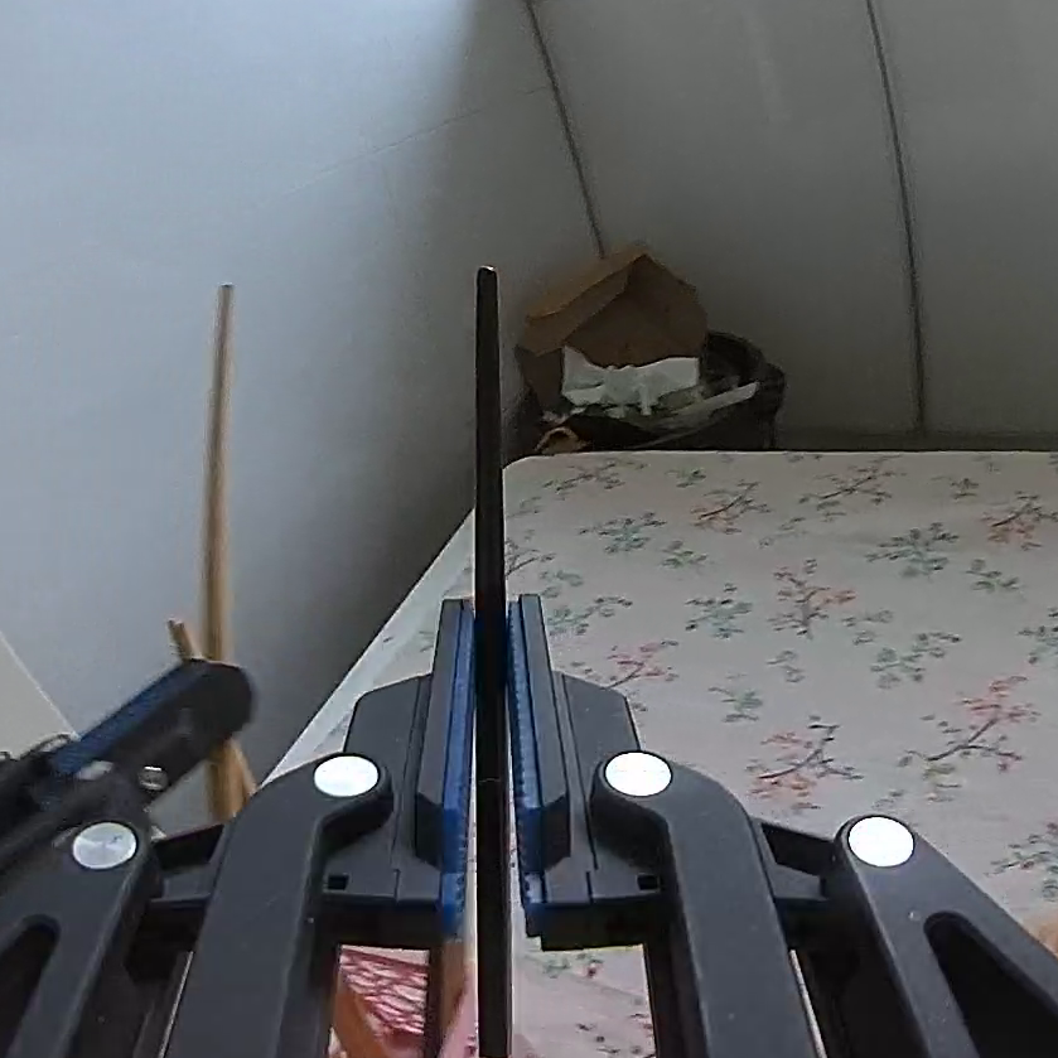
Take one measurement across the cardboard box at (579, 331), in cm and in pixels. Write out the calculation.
Real size ~ 20.4 cm
Opposite edges: (517, 354), (694, 289)
Size in the image = sqrt((694 - 517)**2 + (354 - 289)**2) = 189 px
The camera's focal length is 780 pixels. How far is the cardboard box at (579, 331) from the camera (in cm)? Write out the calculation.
Distance = focal length * real size / size in the image = 780 * 20.4 / 189 = 84.2 cm
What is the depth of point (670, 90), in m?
0.838
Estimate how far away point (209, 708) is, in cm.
17.1
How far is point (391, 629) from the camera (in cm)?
53.1
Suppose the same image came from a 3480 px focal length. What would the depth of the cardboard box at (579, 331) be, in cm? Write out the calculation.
Distance = focal length * real size / size in the image = 3480 * 20.4 / 189 = 375.6 cm
